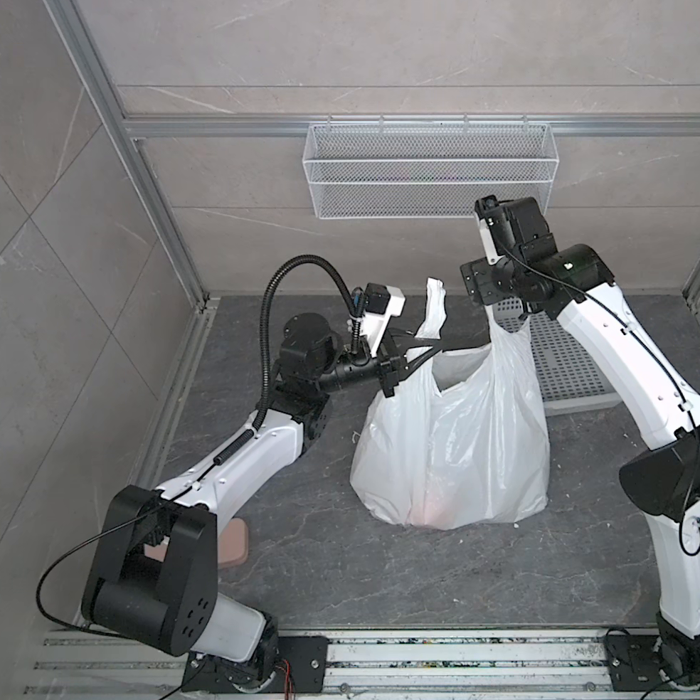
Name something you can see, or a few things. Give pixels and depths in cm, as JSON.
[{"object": "white plastic bag", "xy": [459, 438], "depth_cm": 82.0}, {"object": "pink rectangular block", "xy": [234, 537], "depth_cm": 85.3}, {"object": "aluminium mounting rail", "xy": [67, 667], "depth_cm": 76.4}]
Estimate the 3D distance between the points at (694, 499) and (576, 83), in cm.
69.1
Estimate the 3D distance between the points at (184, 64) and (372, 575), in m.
0.899
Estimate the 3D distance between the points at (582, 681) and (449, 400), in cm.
44.2
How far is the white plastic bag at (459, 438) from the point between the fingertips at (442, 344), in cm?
17.1
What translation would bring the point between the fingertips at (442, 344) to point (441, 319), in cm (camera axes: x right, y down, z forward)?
-0.3, -3.5, -3.8
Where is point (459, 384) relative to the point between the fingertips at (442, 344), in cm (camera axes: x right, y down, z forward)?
2.9, 6.4, 7.7
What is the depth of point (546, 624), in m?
0.795
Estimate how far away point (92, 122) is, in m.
0.886
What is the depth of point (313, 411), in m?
0.638
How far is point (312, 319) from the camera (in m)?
0.646
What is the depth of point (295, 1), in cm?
78.8
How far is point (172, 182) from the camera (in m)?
1.040
